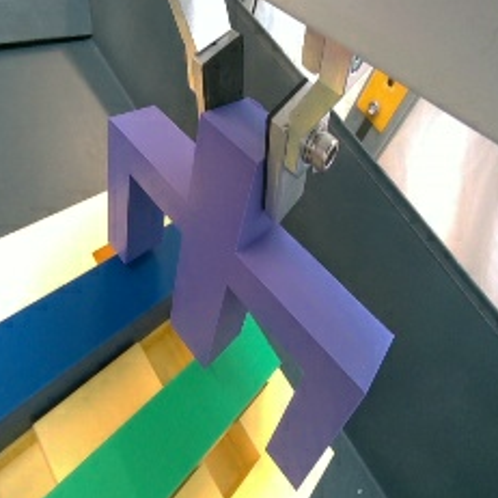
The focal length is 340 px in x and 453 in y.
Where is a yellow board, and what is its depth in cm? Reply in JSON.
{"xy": [384, 93], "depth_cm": 29.1}
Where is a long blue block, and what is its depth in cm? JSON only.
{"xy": [18, 371], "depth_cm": 17.2}
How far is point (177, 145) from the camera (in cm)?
17.8
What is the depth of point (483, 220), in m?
0.30
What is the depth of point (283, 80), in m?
0.30
